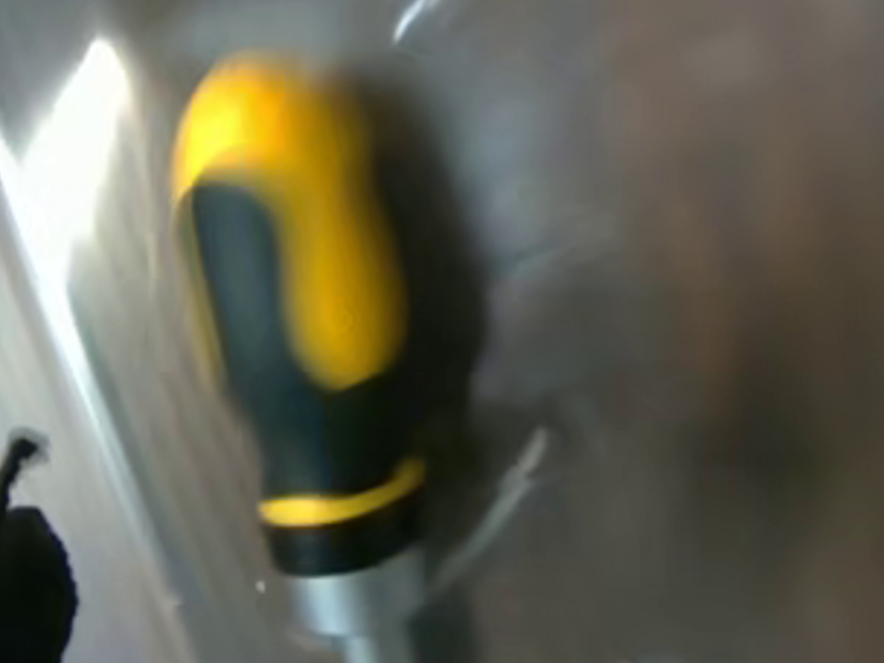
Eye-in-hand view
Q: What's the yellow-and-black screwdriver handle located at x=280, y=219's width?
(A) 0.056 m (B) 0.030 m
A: (B) 0.030 m
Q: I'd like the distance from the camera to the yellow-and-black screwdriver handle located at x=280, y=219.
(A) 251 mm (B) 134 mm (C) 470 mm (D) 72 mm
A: (B) 134 mm
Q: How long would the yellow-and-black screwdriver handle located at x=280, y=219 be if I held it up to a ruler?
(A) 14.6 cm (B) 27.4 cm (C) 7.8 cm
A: (C) 7.8 cm
